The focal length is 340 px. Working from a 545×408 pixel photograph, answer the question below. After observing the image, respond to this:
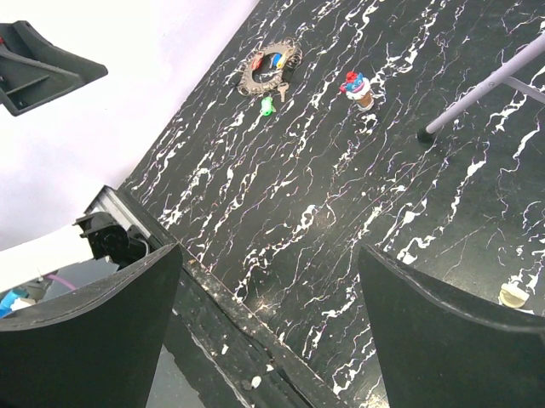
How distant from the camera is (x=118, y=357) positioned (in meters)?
0.089

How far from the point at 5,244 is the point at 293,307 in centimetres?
75.8

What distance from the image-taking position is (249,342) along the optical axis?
52.4cm

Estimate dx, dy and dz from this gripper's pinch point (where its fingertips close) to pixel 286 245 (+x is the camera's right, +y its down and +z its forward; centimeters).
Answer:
(2.4, 4.3, 40.8)

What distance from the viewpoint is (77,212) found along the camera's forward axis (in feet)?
2.939

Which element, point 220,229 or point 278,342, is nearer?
point 278,342

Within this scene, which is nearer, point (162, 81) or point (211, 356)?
point (211, 356)

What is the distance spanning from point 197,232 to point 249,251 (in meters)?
0.142

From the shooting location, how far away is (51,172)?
2.662ft

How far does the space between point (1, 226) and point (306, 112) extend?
0.765 metres

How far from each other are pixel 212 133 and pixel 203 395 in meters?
0.537

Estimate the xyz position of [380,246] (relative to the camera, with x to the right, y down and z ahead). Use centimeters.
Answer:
(15.4, 5.6, 47.9)

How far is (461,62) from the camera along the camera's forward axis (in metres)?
0.534

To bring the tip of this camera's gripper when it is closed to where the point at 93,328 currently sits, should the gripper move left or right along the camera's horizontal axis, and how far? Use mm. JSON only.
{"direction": "left", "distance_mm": 40}

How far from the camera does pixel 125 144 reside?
900 millimetres

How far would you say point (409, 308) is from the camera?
94mm

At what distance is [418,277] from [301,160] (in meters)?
0.525

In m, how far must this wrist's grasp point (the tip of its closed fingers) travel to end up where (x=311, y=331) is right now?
0.369

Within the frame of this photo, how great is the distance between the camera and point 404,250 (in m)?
0.460

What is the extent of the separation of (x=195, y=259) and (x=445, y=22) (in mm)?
629

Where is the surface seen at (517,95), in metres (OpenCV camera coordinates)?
(0.347, -0.159, 0.469)

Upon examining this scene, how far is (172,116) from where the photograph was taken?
903 mm

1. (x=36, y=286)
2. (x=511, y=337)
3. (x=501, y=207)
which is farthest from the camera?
(x=36, y=286)

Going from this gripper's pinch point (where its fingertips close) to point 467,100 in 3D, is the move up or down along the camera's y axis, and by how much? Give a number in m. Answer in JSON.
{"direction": "up", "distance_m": 0.148}

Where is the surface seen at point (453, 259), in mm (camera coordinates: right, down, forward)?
(231, 67, 424)

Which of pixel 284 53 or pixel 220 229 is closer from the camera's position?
pixel 220 229

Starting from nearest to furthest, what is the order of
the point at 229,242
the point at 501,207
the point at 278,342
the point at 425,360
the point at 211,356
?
the point at 425,360, the point at 501,207, the point at 278,342, the point at 211,356, the point at 229,242
